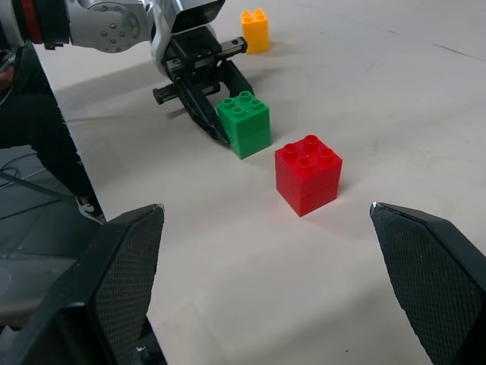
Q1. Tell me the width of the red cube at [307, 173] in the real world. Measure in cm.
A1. About 4.9 cm.

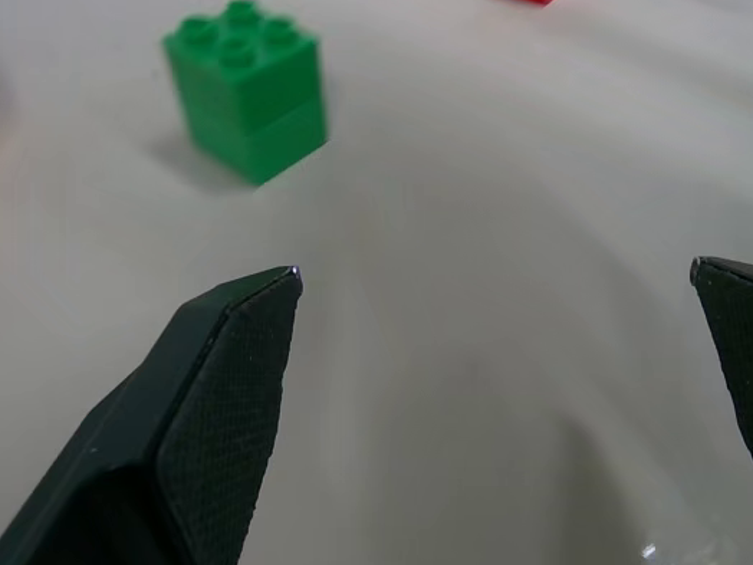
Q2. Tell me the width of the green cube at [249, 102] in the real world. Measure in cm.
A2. About 4.7 cm.

